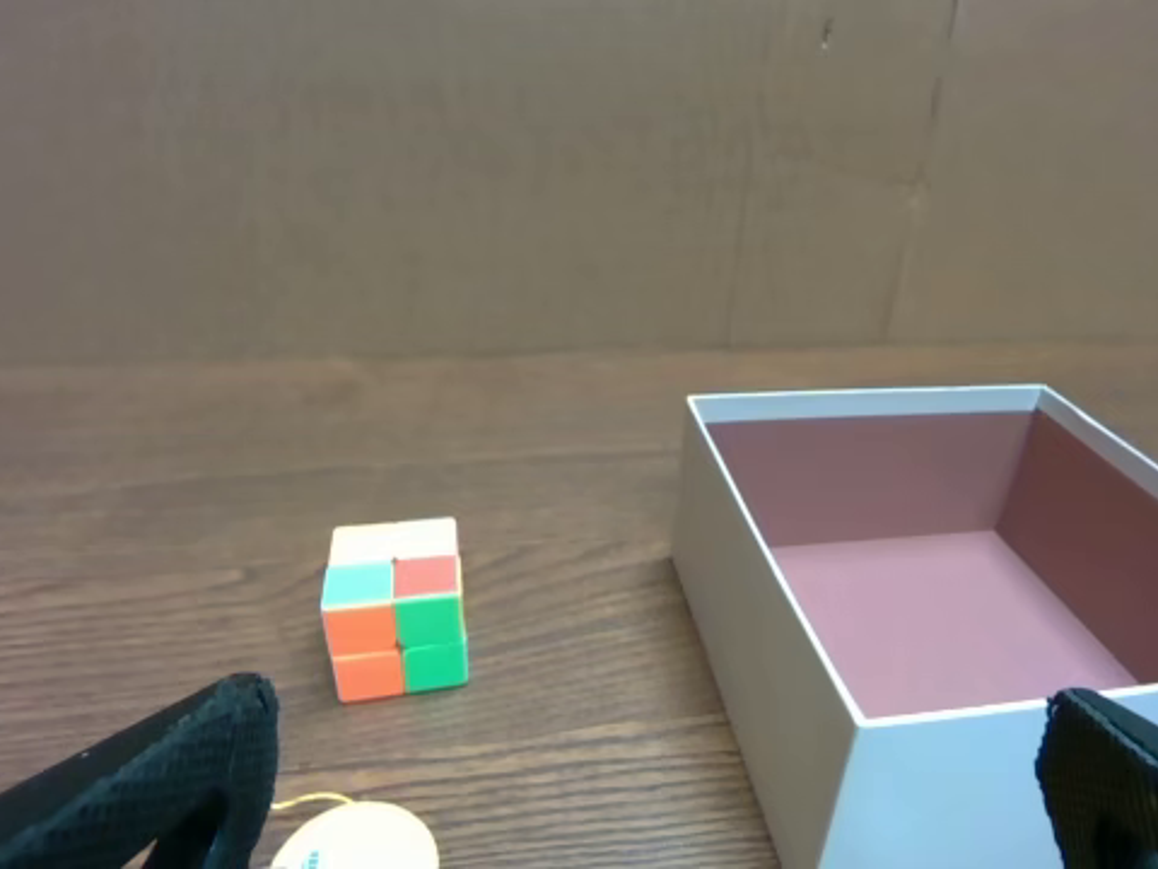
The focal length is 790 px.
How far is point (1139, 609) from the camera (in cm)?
34.4
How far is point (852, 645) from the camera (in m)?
0.354
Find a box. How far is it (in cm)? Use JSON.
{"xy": [946, 558], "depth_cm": 41.6}
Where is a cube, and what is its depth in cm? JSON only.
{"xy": [396, 628], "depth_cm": 29.0}
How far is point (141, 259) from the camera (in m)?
0.520
